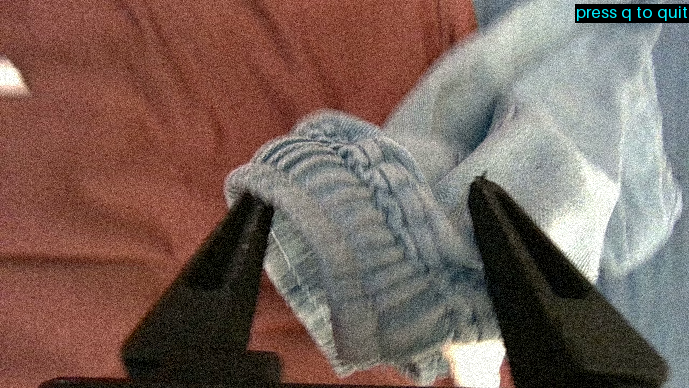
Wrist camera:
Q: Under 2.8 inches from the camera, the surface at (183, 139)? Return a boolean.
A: False
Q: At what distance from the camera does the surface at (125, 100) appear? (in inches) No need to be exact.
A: 6
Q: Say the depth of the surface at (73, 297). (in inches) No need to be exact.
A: 6
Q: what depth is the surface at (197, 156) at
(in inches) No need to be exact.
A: 7
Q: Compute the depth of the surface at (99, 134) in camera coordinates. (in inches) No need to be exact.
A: 6
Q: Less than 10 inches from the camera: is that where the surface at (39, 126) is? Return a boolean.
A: True
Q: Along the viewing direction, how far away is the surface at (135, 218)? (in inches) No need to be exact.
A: 6
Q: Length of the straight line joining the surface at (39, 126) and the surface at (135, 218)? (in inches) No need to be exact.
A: 2
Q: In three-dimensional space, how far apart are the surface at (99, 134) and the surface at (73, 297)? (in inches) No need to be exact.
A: 3
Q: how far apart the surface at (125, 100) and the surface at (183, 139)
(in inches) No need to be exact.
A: 1
